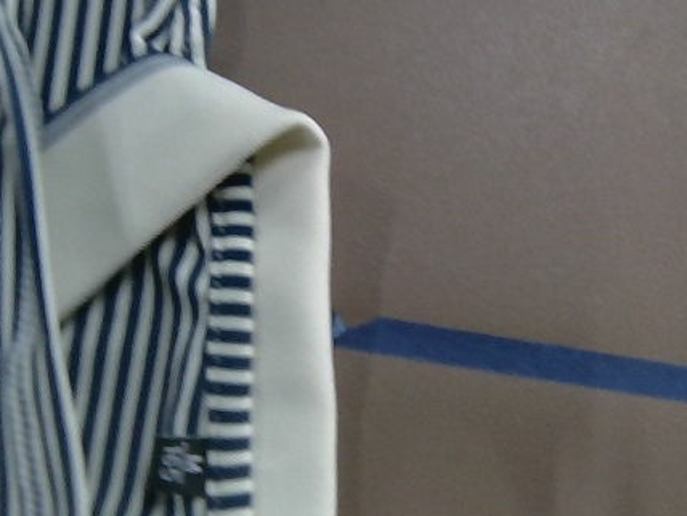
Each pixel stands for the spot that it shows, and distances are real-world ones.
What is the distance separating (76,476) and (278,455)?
50 millimetres

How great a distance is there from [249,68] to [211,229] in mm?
46

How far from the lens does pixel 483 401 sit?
193mm

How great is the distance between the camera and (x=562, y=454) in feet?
0.630

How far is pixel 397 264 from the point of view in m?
0.198

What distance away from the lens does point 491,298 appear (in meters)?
0.197

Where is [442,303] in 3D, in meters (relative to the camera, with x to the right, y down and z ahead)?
(0.026, 0.012, 0.197)

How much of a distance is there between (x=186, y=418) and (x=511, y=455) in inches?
3.32

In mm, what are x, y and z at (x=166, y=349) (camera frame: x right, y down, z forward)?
(-45, 23, 190)

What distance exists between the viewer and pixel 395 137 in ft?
0.666

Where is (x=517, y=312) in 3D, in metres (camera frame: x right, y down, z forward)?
(0.047, 0.015, 0.197)

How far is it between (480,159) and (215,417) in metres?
0.098

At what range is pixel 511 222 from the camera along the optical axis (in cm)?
20.0

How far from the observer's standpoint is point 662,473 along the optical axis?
0.630ft

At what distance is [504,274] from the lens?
198 mm

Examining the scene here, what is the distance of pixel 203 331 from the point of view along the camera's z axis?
0.189 meters

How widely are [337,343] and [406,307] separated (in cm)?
2.1

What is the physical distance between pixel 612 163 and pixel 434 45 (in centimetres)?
5.9
